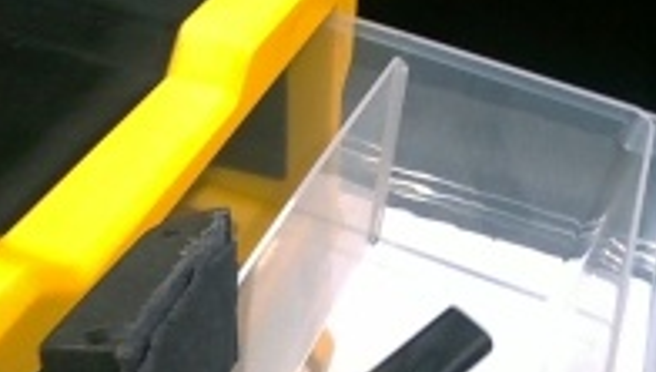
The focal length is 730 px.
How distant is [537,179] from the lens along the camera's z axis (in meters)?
0.206

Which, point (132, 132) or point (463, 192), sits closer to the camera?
point (132, 132)

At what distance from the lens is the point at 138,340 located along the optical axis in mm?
72

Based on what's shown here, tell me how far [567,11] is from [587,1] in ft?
0.141

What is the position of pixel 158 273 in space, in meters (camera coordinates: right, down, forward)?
(-0.018, 0.010, 0.082)

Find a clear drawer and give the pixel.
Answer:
[533, 313]

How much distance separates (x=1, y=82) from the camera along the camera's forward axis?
15.4 centimetres

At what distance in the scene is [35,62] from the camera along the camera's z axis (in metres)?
0.160

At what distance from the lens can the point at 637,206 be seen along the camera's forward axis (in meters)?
0.162

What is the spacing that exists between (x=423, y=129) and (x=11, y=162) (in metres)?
0.114

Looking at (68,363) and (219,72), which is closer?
(68,363)

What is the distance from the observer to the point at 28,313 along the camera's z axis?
11.0cm

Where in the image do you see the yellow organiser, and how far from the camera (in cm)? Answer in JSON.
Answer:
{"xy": [199, 95], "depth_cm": 15.4}

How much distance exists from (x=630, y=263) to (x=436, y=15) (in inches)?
54.67

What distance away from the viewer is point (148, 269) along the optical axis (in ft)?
0.273

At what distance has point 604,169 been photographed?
0.194m

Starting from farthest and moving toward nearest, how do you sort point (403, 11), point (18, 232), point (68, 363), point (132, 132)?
point (403, 11) > point (132, 132) > point (18, 232) > point (68, 363)

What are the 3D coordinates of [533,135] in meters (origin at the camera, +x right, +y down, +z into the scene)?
(0.057, -0.014, 0.198)
